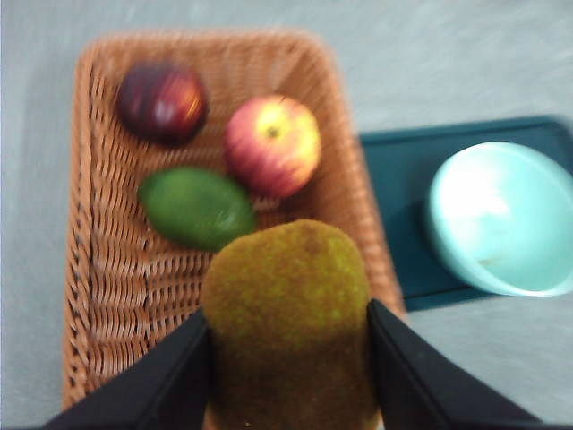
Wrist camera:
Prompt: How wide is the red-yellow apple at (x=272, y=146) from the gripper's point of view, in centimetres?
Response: 6.6 cm

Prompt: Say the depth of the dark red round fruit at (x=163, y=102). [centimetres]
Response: 28.8 cm

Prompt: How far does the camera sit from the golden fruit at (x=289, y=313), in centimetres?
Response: 9.4 cm

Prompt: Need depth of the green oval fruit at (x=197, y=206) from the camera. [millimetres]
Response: 265 mm

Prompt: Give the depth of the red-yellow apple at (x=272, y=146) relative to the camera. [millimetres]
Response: 273 mm

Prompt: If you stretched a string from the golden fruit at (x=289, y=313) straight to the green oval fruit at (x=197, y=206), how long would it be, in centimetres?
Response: 18.4 cm

